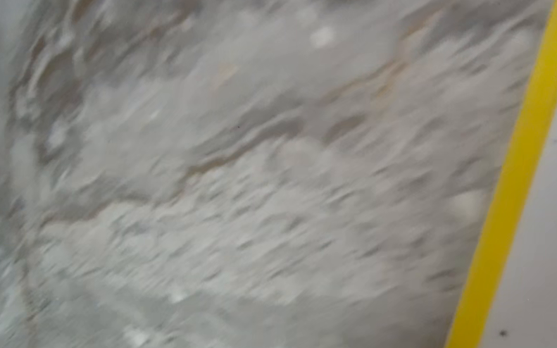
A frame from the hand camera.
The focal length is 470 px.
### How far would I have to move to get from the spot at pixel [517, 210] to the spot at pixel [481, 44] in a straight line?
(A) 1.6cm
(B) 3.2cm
(B)

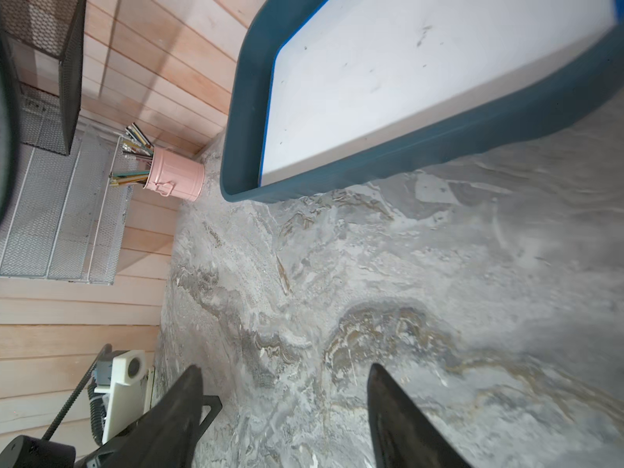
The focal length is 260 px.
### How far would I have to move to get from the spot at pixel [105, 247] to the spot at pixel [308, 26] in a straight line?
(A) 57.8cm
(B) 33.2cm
(A)

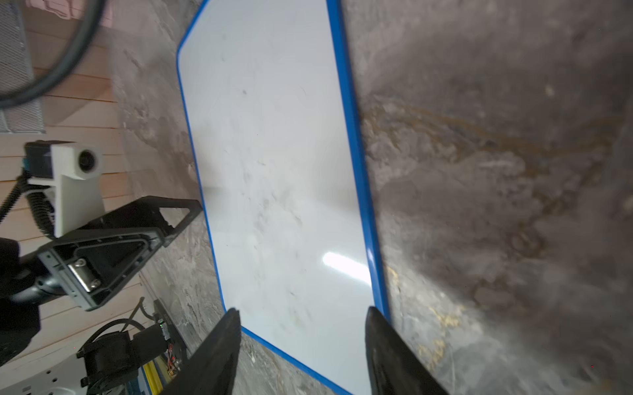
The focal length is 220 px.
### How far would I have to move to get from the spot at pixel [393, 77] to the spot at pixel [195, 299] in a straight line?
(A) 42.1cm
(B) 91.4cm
(A)

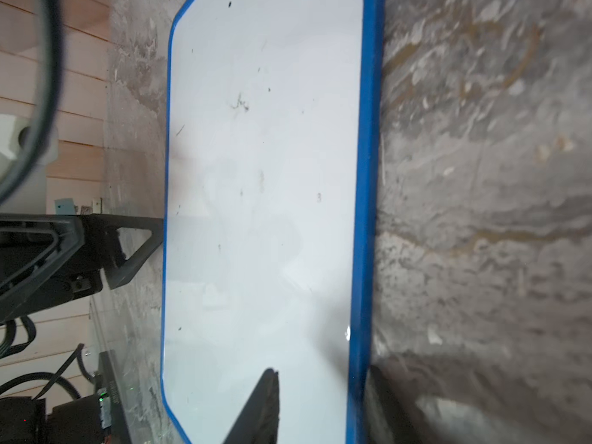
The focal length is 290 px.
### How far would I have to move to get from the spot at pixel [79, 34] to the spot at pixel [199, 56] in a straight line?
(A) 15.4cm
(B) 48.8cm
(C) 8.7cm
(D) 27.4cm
(B)

